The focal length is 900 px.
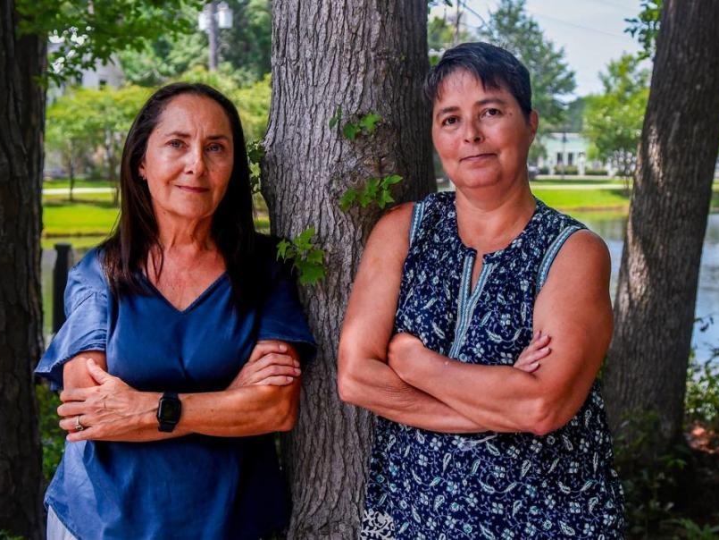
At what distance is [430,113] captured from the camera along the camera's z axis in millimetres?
2915

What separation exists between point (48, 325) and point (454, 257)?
10494 millimetres

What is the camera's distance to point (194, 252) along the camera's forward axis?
2.60 m

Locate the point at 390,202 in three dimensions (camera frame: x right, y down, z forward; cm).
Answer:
(10, -21, 278)

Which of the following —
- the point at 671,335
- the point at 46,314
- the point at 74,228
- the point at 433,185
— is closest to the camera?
the point at 433,185

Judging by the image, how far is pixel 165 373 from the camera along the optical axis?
2450mm

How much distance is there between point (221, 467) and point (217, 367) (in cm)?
28

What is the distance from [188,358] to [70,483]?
52cm

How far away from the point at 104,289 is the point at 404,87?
1.11m

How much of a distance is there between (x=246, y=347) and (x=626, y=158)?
40.1m

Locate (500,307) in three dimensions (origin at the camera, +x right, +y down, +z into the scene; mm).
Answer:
(363, 98, 2325)

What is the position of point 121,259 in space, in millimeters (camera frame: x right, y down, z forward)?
(-669, -29, 2543)

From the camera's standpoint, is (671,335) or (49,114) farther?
(49,114)

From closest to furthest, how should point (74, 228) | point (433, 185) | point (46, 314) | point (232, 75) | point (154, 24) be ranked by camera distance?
point (433, 185) → point (154, 24) → point (46, 314) → point (74, 228) → point (232, 75)

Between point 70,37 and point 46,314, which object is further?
point 46,314

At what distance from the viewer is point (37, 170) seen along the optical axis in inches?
261

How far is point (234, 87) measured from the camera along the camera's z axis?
2880 cm

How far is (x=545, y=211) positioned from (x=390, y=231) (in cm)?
43

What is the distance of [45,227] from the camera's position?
83.3 feet

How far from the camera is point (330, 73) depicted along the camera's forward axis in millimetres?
2797

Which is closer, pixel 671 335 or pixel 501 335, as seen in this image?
pixel 501 335

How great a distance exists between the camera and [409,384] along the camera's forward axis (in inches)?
93.4

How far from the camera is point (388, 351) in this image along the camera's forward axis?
2422 millimetres
